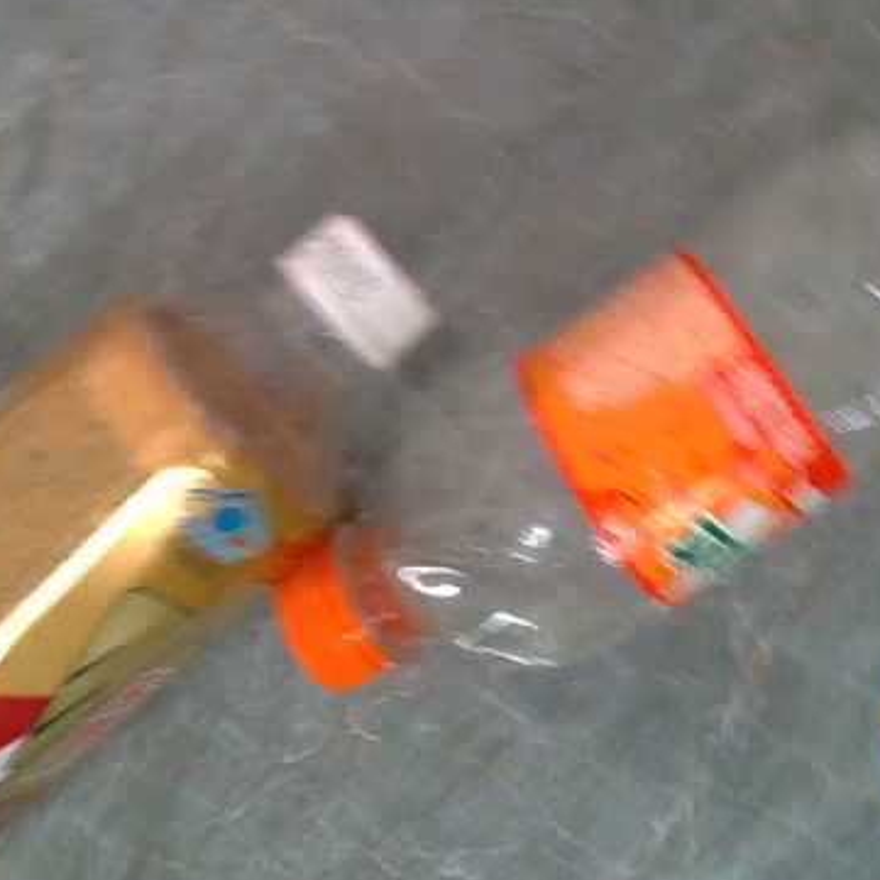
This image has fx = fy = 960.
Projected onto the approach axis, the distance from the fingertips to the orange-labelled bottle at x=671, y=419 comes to 7.3 cm.
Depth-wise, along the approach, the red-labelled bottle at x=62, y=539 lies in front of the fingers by 6.8 cm.
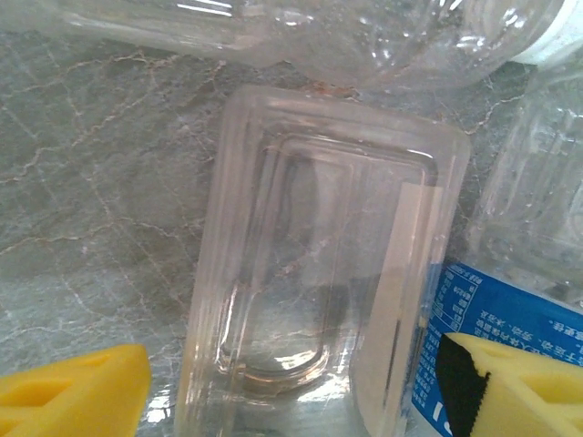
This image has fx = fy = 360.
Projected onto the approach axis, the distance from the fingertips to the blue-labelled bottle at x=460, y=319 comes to 2.9 cm.
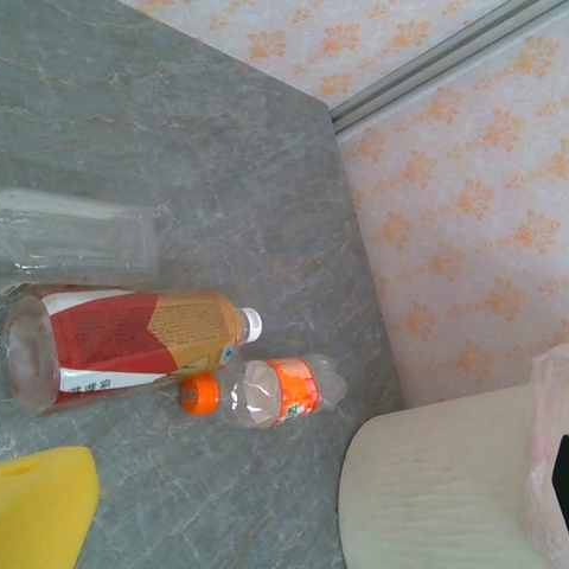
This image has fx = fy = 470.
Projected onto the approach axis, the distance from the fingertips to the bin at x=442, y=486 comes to 22.7 cm.
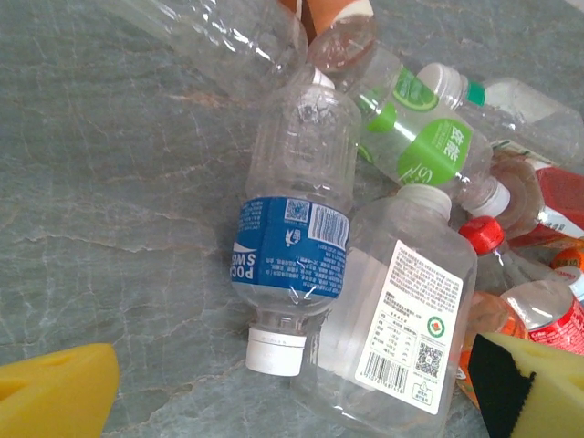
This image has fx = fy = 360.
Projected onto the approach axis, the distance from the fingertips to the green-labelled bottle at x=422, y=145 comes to 17.4 cm.
